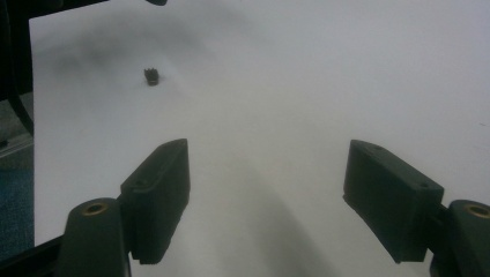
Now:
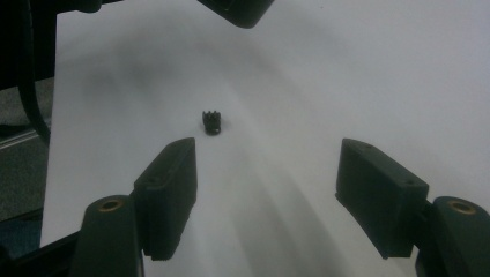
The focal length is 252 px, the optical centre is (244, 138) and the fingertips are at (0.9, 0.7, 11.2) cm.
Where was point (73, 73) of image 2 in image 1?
[46, 66]
